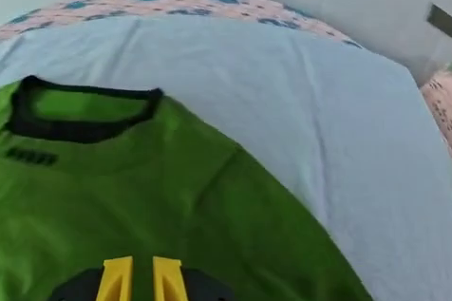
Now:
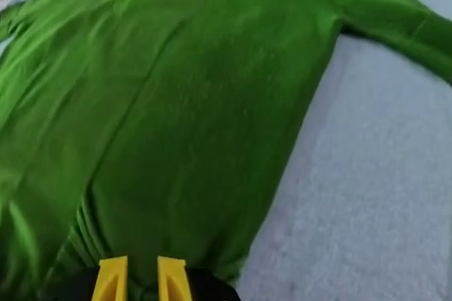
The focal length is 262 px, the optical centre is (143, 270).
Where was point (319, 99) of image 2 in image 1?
out of view
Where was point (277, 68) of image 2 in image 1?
out of view
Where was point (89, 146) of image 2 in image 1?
out of view
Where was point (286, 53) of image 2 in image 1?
out of view
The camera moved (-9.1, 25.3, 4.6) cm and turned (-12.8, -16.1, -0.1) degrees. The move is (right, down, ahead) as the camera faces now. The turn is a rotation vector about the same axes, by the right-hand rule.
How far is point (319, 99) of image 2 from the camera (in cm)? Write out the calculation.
In image 1: out of view, so can't triangulate
Depth ≈ 15.6 cm
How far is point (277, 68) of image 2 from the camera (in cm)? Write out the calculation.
In image 1: out of view, so can't triangulate
Depth ≈ 16.3 cm
